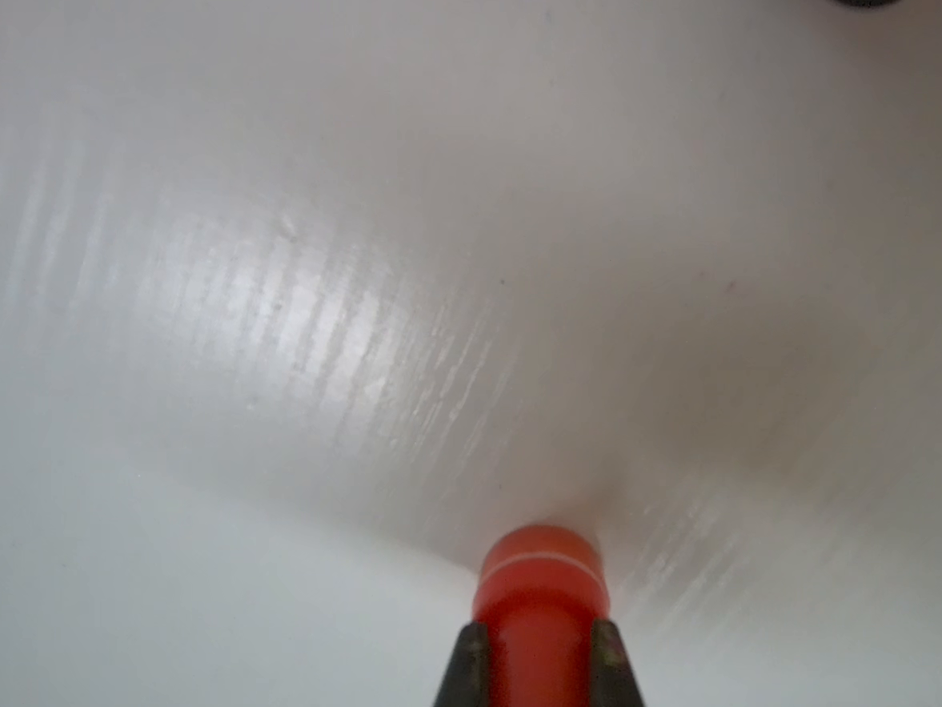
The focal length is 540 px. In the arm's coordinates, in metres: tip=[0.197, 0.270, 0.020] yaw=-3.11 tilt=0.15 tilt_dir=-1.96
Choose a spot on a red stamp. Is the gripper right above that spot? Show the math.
Red stamp: at (538, 591)
Where the gripper would land: (535, 583)
Gap right in the image ~ -0.001 m
Gap up in the image ~ 0.013 m
Image right, in the arm's axes = (cos(yaw), sin(yaw)) = (cos(-3.11), sin(-3.11)) = (-1.000, -0.032)
Image up, in the arm's axes = (-sin(yaw), cos(yaw)) = (0.032, -1.000)
Move = gap right * image right + gap up * image up = -0.001 * (-1.000, -0.032) + 0.013 * (0.032, -1.000) = (0.001, -0.013) m
Target = tip + move = (0.197, 0.270) + (0.001, -0.013) = (0.198, 0.257) m
Distance to move = sqrt(0.001**2 + (-0.013)**2) = 0.013 m
Lined up (within 0.02 m)? 0.013 < 0.02, so yes
